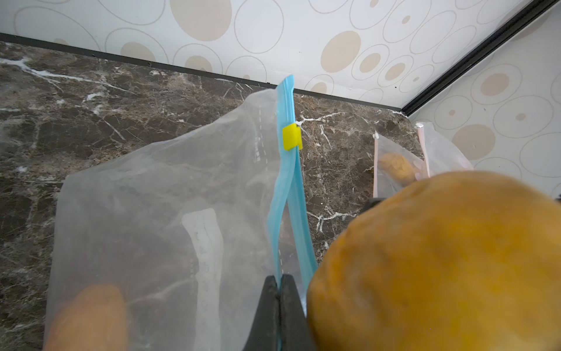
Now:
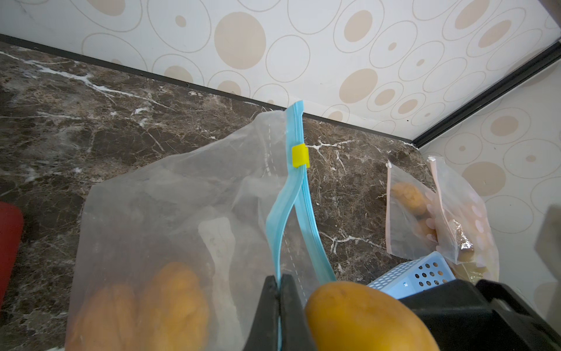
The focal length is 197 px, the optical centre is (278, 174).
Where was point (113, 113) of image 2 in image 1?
[60, 101]
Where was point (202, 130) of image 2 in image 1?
[168, 113]
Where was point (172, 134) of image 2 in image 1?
[134, 120]
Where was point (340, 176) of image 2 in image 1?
[325, 152]
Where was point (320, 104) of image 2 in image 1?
[302, 76]
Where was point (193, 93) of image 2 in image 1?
[155, 72]
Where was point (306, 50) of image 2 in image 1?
[279, 13]
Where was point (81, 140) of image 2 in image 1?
[23, 135]
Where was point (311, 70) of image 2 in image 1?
[287, 37]
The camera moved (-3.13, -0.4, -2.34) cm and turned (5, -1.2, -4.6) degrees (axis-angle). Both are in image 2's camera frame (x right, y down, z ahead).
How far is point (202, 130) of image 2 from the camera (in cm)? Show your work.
In image 1: (168, 113)
Lens distortion: small
Corrected for the turn = (168, 113) rotated by (-5, 1.2, 4.6) degrees = (180, 124)
Disparity in x = 180 - 202 = -22 px
Pixels from centre = 180 - 278 = -98 px
Depth = (focal length * move right - pixels from centre * move ahead) / disparity = (197 * (-3.13) - (-98) * (-2.34)) / (-22) = (-616.61 - 229.32) / (-22) = -845.93 / (-22) = 38.5 cm
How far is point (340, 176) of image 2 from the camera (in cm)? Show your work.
In image 1: (325, 152)
Lens distortion: small
Corrected for the turn = (325, 152) rotated by (-5, 1.2, 4.6) degrees = (330, 173)
Disparity in x = 330 - 340 = -10 px
Pixels from centre = 330 - 278 = 52 px
Depth = (focal length * move right - pixels from centre * move ahead) / disparity = (197 * (-3.13) - 52 * (-2.34)) / (-10) = (-616.61 - (-121.68)) / (-10) = -494.93 / (-10) = 49.5 cm
